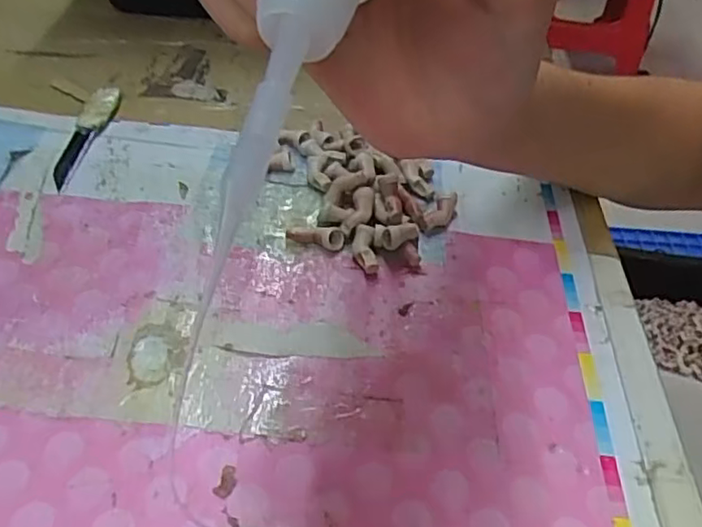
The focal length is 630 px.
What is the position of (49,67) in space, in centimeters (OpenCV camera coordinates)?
(-16.4, -10.6, 34.1)

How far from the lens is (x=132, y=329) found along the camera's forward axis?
0.221m

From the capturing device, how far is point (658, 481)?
0.195m

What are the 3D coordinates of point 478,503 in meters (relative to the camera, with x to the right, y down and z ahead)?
(0.038, 0.071, 0.185)

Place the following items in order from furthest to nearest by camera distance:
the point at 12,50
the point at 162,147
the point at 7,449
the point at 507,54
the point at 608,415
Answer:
1. the point at 12,50
2. the point at 162,147
3. the point at 608,415
4. the point at 7,449
5. the point at 507,54

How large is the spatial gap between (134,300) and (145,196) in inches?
2.34

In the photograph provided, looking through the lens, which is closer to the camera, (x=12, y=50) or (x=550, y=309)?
(x=550, y=309)

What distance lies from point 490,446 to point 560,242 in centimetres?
10.5

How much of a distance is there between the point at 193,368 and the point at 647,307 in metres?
0.740

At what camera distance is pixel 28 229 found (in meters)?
0.253

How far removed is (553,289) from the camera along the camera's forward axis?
248 mm

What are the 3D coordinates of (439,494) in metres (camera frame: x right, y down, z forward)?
(0.026, 0.068, 0.187)

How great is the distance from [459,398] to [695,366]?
67.3cm

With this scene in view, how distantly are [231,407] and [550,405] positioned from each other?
10.6 centimetres

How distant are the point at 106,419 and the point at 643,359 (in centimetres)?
18.6

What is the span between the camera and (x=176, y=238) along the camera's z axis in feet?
0.830

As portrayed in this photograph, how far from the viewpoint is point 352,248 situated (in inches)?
9.95

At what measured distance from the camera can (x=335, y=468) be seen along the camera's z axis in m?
0.191

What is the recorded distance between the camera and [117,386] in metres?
0.206

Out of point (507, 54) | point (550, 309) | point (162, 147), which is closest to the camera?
point (507, 54)

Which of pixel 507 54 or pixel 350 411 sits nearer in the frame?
pixel 507 54

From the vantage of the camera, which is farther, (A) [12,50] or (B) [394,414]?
(A) [12,50]

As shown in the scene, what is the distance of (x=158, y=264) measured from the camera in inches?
9.54
